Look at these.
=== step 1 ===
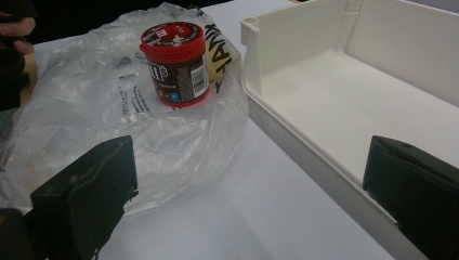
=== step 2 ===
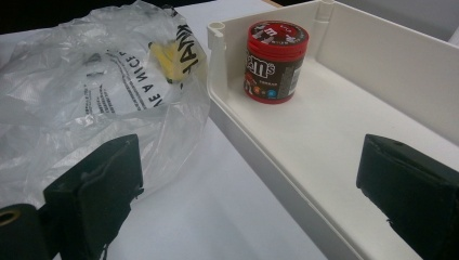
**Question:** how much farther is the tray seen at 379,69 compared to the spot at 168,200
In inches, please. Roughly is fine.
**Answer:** 4 inches

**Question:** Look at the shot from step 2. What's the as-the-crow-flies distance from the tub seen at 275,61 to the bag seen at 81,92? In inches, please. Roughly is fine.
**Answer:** 9 inches

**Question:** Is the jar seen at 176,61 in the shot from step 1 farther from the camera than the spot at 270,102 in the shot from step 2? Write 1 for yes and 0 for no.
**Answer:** 0

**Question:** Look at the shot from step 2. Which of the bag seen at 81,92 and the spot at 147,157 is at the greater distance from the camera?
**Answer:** The bag seen at 81,92

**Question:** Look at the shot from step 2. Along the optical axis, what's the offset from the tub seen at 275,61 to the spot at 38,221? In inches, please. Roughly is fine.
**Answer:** -7 inches

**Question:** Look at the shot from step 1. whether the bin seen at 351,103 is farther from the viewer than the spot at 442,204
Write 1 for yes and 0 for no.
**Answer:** 1

